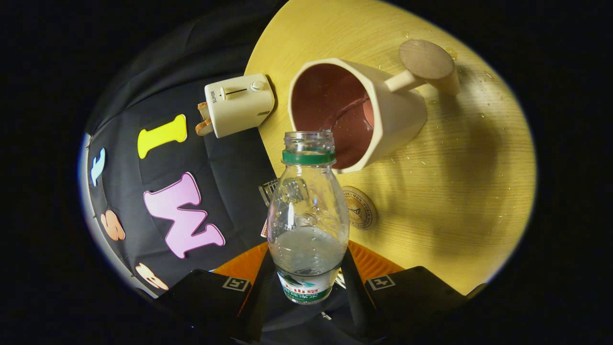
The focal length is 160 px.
please estimate depth for the spot at pixel (234, 237)
about 51.7 centimeters

Order the spot at pixel (410, 143) and the spot at pixel (352, 219) by distance to the camera: which is closest?
the spot at pixel (410, 143)

delta depth the spot at pixel (253, 227) vs the spot at pixel (309, 167)?
about 46.8 centimeters

From the camera, how far is the spot at pixel (198, 116)?
about 50.3 centimeters

